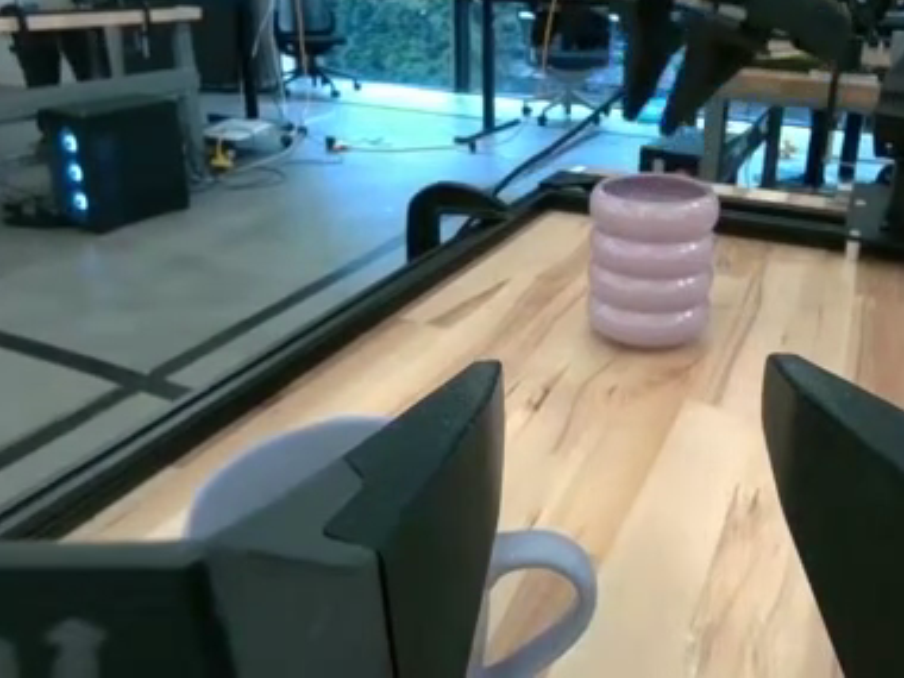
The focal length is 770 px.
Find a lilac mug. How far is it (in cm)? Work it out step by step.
Position in the image: (655, 212)
Opposite edges: (654, 174), (654, 348)
Size in the image = 348 - 174 = 174 px
True size ~ 12.4 cm
Distance from the camera = focal length * true size / size in the image = 770 * 12.4 / 174 = 54.9 cm
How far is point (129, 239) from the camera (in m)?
2.930
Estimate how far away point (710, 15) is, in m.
0.442
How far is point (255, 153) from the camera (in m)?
3.993
